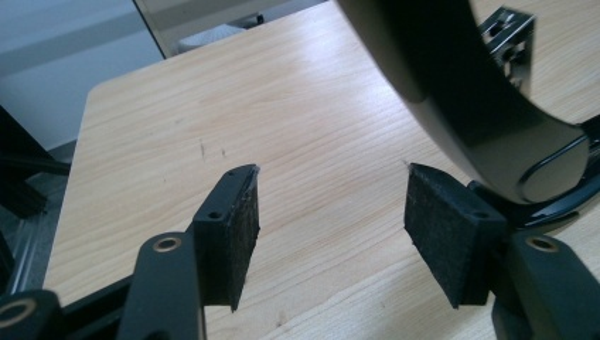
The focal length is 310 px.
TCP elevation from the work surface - 4 in
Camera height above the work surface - 8 in
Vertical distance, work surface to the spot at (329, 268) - 0 in
